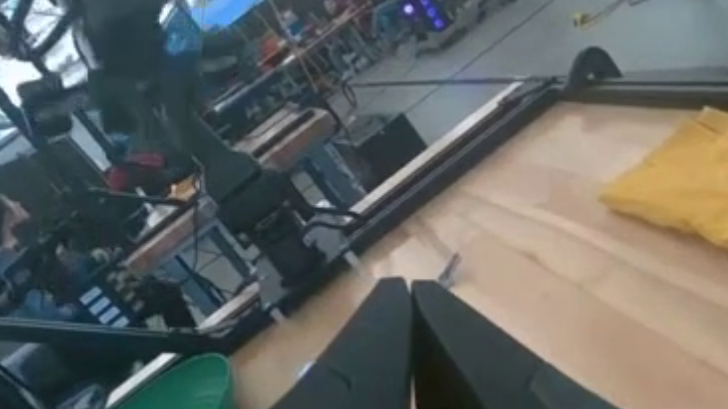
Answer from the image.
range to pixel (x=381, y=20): 500.5 centimetres.
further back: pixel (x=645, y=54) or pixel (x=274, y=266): Pixel (x=645, y=54).
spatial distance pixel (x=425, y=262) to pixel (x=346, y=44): 454.7 centimetres.
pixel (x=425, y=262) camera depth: 64.0 centimetres.
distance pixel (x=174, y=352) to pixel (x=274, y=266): 15.4 centimetres.
